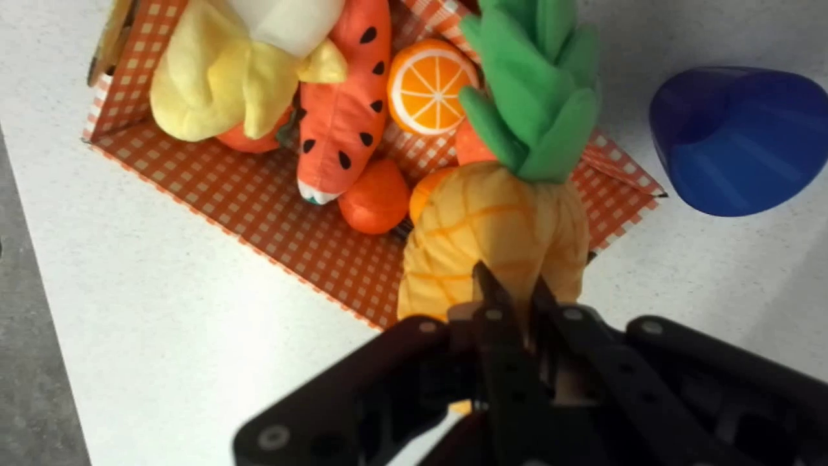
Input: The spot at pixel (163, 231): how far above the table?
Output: about 0.0 cm
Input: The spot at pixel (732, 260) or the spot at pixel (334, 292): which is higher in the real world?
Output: the spot at pixel (334, 292)
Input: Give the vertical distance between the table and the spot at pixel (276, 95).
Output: about 9.7 cm
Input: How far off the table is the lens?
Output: about 32.8 cm
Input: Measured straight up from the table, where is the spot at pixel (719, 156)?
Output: about 6.2 cm
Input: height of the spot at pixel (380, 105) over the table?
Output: about 4.2 cm
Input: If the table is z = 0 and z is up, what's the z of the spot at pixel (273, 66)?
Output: about 9.4 cm
